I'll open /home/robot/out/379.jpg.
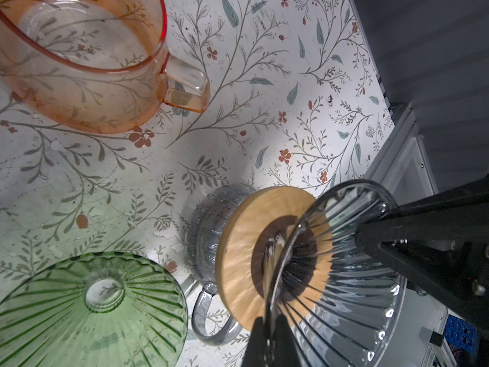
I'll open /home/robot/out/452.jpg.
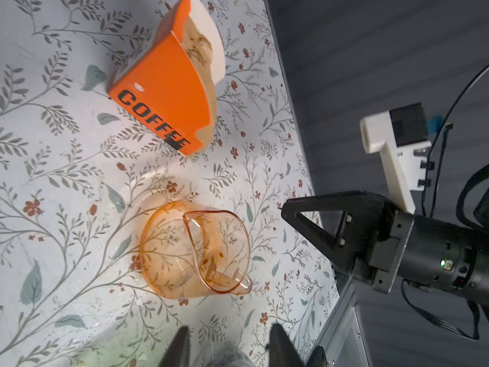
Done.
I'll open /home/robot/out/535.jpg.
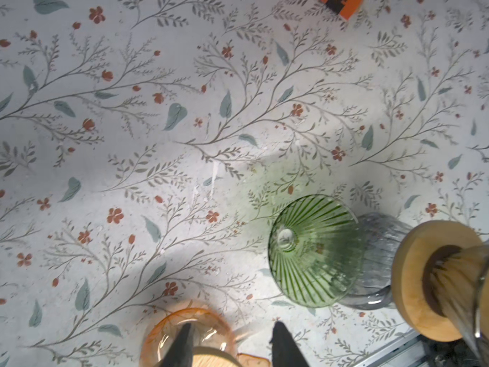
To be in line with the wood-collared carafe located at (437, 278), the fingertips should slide 0.17 m right.
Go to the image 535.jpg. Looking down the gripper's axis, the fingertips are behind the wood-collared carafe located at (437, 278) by 0.09 m.
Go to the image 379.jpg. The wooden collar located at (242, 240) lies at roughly 0.14 m from the camera.
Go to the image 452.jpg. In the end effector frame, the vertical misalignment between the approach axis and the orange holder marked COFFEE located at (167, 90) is 0.06 m up.
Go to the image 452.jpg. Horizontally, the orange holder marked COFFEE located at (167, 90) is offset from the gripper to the left.
